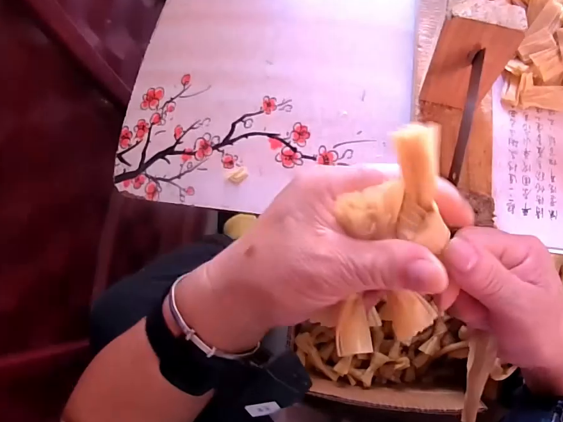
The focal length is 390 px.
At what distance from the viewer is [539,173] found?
0.26 meters

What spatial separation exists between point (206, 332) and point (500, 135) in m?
0.26

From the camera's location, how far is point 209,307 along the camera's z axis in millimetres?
205

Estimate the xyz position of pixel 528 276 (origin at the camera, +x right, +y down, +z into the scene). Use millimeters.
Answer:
(132, 35, 180)

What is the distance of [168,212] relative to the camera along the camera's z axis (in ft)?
2.23

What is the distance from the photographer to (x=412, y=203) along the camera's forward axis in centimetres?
17.6

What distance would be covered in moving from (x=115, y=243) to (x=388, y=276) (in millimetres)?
413

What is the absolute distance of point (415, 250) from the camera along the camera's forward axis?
6.22 inches

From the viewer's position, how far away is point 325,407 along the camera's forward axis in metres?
0.70

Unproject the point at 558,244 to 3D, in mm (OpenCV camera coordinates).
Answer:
(216, 25, 252)

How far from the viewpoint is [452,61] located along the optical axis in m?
0.20

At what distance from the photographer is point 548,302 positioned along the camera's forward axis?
17.1cm

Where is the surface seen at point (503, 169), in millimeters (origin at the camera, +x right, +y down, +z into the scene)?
(169, -34, 267)

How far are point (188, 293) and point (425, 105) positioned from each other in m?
0.20

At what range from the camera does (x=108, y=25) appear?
36.9 cm

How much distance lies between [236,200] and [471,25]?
0.635ft
